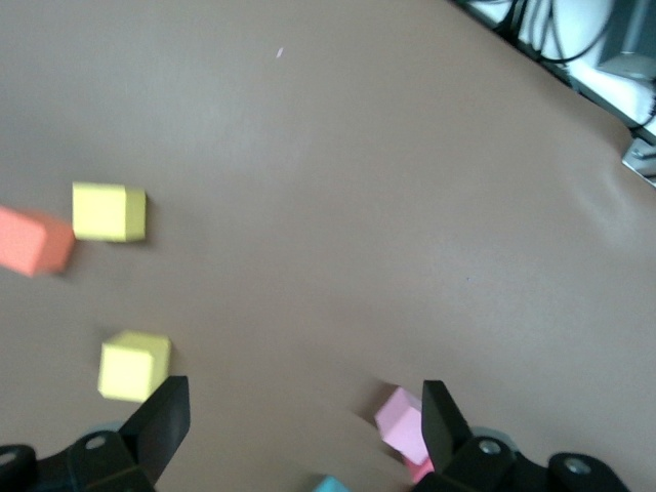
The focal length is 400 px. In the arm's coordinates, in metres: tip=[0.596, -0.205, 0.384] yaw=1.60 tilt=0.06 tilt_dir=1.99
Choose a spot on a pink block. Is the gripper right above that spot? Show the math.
Pink block: at (400, 415)
Spot straight below the gripper: (309, 277)
Error right in the image ≈ 0.115 m
Error up in the image ≈ -0.178 m
Image right, in the arm's axes = (cos(yaw), sin(yaw)) = (cos(1.60), sin(1.60)) = (-0.029, 1.000)
Image up, in the arm's axes = (-sin(yaw), cos(yaw)) = (-1.000, -0.029)
Move = error right × image right + error up × image up = 0.115 × (-0.029, 1.000) + (-0.178) × (-1.000, -0.029) = (0.175, 0.120) m
Goal = tip + move = (0.596, -0.205) + (0.175, 0.120) = (0.771, -0.085) m
Distance to move = √(0.175² + 0.120²) = 0.212 m
Lined up (within 0.02 m)? 0.212 ≥ 0.02, so no
